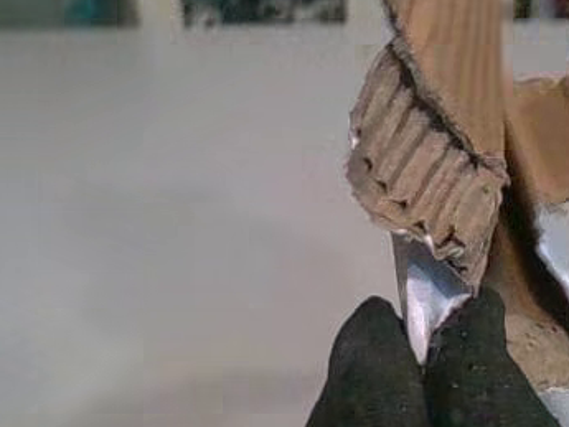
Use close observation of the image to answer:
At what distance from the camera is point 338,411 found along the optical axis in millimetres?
68

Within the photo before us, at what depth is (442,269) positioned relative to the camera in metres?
0.102

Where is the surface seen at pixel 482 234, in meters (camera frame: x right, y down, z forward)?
(0.032, 0.003, 0.107)

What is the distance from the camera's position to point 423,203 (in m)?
0.101

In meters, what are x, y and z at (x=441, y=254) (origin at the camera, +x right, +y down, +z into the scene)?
(0.024, 0.006, 0.100)

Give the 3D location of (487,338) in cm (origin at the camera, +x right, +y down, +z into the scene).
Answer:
(2.6, 1.6, 8.4)

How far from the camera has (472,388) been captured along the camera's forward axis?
0.227 feet

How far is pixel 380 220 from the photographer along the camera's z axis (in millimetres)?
100

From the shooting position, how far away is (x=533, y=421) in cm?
6.4

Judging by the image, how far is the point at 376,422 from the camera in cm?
6.5

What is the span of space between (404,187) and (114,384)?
14.0 centimetres

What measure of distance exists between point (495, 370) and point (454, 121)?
45 millimetres

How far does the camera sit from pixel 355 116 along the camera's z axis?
10.8 centimetres

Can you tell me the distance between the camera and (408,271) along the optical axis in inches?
3.93
